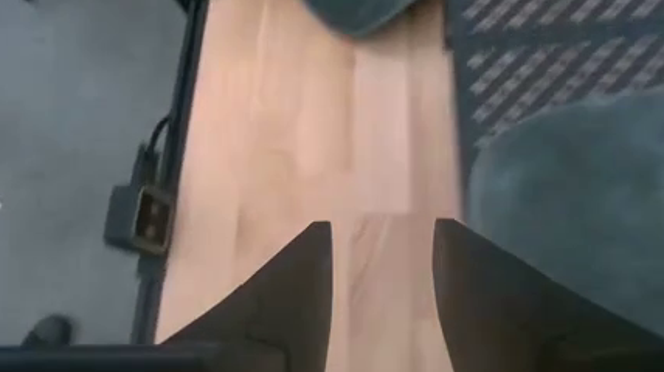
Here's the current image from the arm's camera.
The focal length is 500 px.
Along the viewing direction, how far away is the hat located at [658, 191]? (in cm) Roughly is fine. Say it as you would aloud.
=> nineteen centimetres
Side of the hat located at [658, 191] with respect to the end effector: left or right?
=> right
